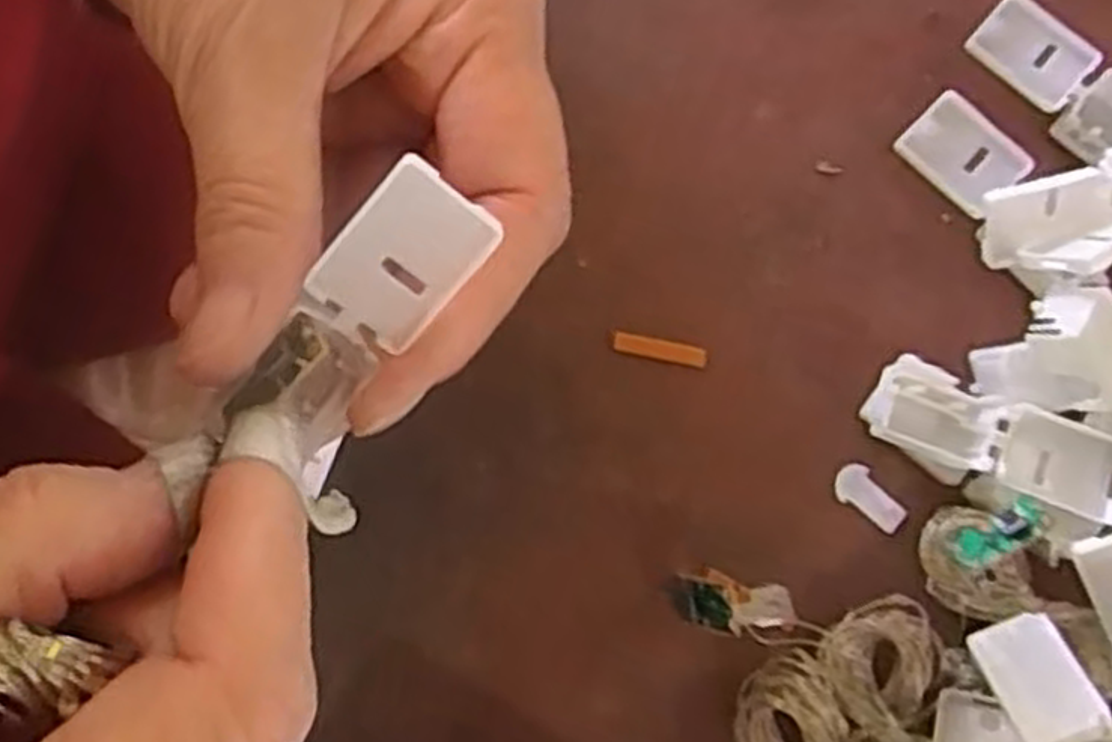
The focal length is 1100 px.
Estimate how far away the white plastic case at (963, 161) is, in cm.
26.8
